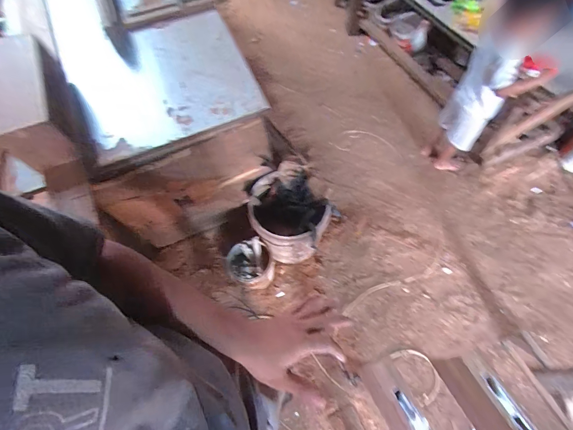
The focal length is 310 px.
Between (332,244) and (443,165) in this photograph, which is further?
(443,165)

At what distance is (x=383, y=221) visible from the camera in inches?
58.97

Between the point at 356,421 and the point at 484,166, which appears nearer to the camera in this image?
the point at 356,421

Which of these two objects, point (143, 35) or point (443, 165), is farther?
point (443, 165)

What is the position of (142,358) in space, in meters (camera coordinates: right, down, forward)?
(-0.113, 0.114, 0.248)

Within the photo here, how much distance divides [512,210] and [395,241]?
1.970ft

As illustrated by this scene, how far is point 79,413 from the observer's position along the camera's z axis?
0.187 meters

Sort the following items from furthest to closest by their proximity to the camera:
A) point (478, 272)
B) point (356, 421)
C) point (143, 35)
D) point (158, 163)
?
1. point (478, 272)
2. point (356, 421)
3. point (143, 35)
4. point (158, 163)

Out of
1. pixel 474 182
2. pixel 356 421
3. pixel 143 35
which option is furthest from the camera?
pixel 474 182

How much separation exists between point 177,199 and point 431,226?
1181 mm

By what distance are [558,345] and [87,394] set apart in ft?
5.463

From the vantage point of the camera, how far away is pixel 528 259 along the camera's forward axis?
139.0cm

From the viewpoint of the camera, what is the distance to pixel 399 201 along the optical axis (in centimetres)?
160.9

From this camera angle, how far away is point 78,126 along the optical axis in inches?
34.25

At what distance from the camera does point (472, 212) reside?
150.4 centimetres

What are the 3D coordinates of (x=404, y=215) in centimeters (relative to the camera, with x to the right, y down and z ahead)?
(59.6, 0.0, 156.1)

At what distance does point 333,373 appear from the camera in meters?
1.223

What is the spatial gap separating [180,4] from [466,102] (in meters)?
1.097

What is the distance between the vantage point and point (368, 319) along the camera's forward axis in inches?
51.90

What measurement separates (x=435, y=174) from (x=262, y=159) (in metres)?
1.017

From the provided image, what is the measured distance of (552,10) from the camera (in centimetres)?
86.3

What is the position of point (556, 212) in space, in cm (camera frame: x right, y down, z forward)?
(129.3, -1.3, 147.3)

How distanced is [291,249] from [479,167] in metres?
1.055
